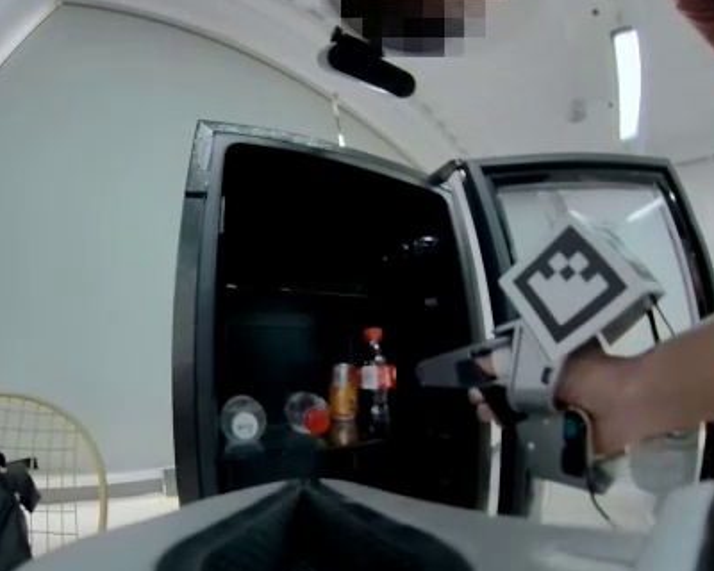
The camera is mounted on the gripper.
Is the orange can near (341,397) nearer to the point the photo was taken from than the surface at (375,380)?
no

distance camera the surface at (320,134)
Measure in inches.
61

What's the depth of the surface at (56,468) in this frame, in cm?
28

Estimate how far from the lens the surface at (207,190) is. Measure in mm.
236

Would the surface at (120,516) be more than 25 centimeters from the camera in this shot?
yes

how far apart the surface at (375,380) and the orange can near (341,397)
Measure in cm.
15

